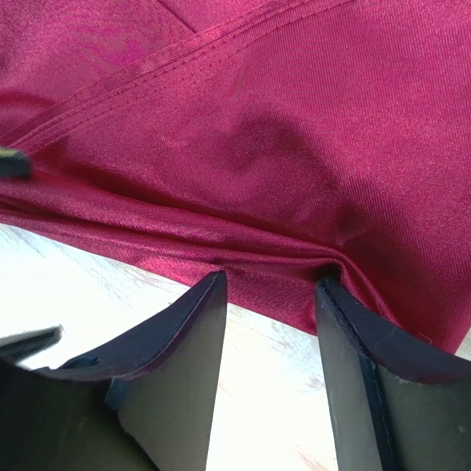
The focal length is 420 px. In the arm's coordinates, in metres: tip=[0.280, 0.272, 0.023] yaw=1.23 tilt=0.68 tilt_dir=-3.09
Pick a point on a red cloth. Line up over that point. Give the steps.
Red cloth: pixel (366, 136)
Spot straight below the gripper: (274, 281)
Gap right in the image ~ 0.030 m
Gap up in the image ~ 0.051 m
Image right, in the arm's axes = (cos(yaw), sin(yaw)) = (cos(1.23), sin(1.23)) = (0.334, 0.942)
Image up, in the arm's axes = (-sin(yaw), cos(yaw)) = (-0.942, 0.334)
Move = gap right * image right + gap up * image up = 0.030 * (0.334, 0.942) + 0.051 * (-0.942, 0.334) = (-0.038, 0.045) m
Goal = tip + move = (0.280, 0.272) + (-0.038, 0.045) = (0.242, 0.317) m
Length of the move = sqrt((-0.038)**2 + 0.045**2) = 0.059 m
Lined up to begin with (within 0.02 m)? 0.059 >= 0.02, so no
